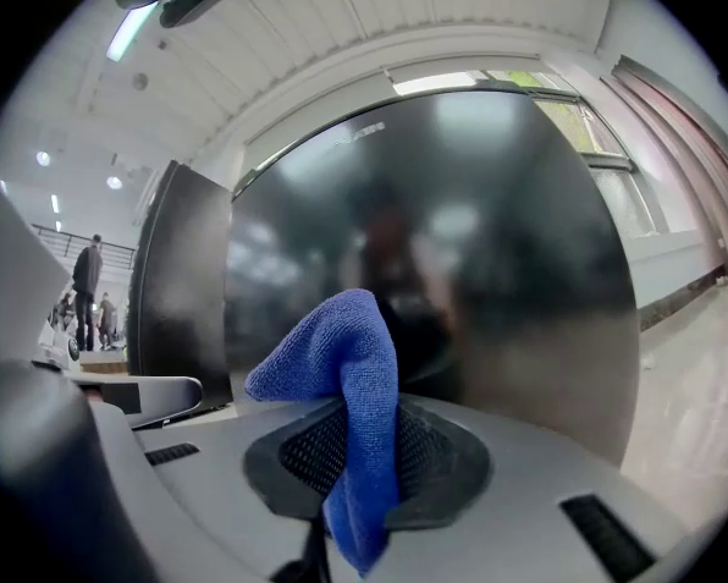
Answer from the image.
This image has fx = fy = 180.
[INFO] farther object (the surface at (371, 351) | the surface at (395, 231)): The surface at (395, 231)
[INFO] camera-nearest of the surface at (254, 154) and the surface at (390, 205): The surface at (390, 205)
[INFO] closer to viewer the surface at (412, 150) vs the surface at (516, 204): The surface at (516, 204)
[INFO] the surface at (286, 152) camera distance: 0.18 m
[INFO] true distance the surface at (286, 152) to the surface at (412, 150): 0.15 m
